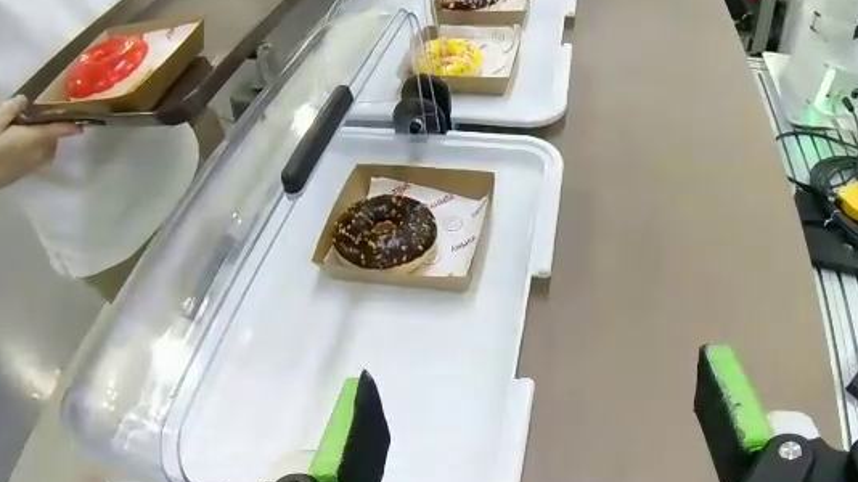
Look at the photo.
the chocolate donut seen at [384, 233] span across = 9.4 centimetres.
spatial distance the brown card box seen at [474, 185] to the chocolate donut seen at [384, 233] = 10.4 centimetres.
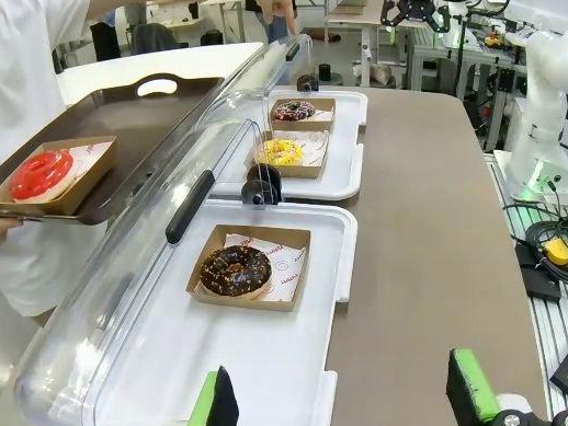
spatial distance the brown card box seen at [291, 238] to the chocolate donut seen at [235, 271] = 9.7 centimetres.
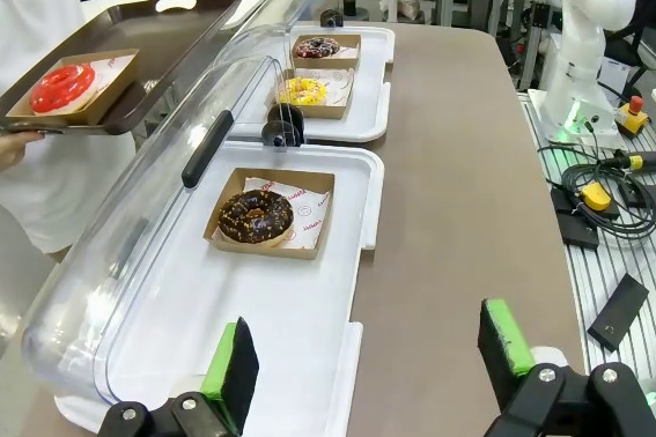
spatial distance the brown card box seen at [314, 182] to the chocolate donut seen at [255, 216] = 9.7 centimetres.
